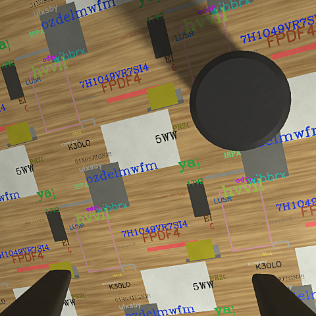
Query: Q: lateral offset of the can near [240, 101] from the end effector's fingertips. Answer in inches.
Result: 1.6 inches right
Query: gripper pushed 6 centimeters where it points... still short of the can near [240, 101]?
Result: yep
